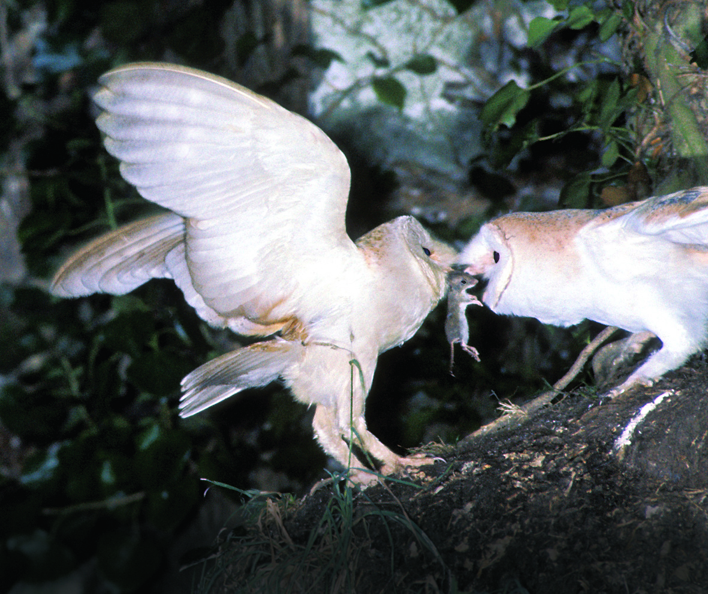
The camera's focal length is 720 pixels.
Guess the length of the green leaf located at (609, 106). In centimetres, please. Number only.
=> 6.3
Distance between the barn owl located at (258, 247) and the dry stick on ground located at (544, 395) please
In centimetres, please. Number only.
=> 37.6
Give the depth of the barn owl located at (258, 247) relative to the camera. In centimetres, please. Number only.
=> 69.0
